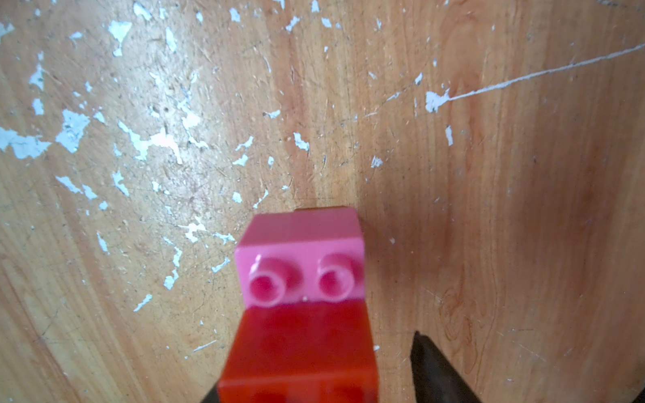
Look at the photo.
A string stretched from the spot at pixel x=68, y=376 to the red brick at x=299, y=351 would measure 26 cm.
A string stretched from the spot at pixel x=384, y=183 to the spot at pixel x=274, y=369 would measure 12 cm.
A string stretched from the spot at pixel x=485, y=264 to the spot at pixel x=84, y=240 would measure 26 cm.
A string stretched from the spot at pixel x=476, y=208 to the spot at pixel x=397, y=78 would measure 9 cm.
